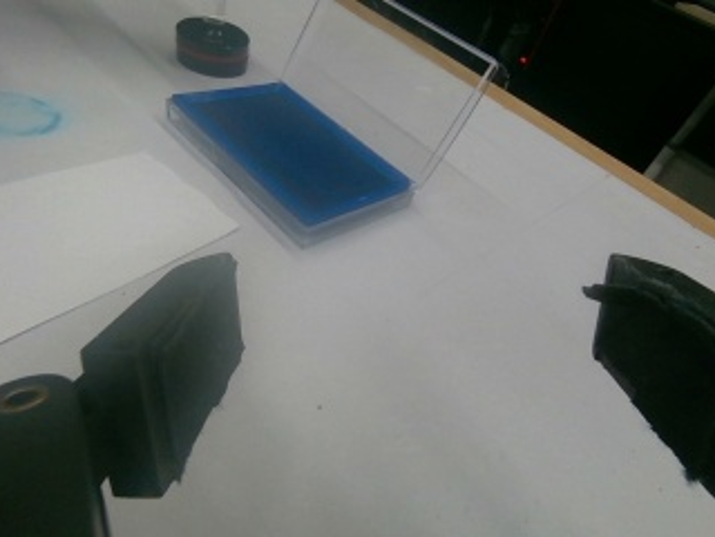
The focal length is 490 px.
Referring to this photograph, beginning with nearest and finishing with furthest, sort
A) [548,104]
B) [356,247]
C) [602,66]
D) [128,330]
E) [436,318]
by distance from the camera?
[128,330], [436,318], [356,247], [602,66], [548,104]

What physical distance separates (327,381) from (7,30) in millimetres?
332

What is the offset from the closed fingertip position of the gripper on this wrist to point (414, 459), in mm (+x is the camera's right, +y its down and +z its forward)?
(7, 65, 68)

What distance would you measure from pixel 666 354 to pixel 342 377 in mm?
139

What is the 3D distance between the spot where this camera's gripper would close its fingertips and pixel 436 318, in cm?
12.9

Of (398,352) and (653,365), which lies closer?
(653,365)

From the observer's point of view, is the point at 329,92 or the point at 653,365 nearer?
the point at 653,365

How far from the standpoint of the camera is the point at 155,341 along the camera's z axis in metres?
0.067

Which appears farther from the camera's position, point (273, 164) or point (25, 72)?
point (25, 72)

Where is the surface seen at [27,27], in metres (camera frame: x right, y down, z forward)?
(-0.227, -0.166, 0.343)

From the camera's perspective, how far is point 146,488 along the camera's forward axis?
6.8cm

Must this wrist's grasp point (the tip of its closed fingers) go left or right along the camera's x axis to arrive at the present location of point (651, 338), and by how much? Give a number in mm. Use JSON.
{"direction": "right", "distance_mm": 34}

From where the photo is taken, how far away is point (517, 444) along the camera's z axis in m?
0.196

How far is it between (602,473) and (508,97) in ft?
1.511

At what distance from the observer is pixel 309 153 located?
290mm

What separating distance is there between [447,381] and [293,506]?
0.085 metres

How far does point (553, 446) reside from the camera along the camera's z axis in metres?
0.199

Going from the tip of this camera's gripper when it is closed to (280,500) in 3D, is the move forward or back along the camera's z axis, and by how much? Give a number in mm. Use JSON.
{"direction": "forward", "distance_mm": 47}

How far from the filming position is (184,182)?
0.265 m

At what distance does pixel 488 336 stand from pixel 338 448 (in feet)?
0.324

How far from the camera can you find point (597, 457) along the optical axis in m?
0.200

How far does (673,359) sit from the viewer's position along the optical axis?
7.3cm

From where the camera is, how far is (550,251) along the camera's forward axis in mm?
307

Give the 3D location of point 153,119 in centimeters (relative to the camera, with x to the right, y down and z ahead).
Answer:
(-12.4, -9.1, 30.1)

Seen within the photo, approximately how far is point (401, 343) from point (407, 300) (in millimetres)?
28

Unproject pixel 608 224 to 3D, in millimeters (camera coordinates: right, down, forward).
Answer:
(188, -33, 353)

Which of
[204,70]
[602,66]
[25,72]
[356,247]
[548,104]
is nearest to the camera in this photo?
[356,247]
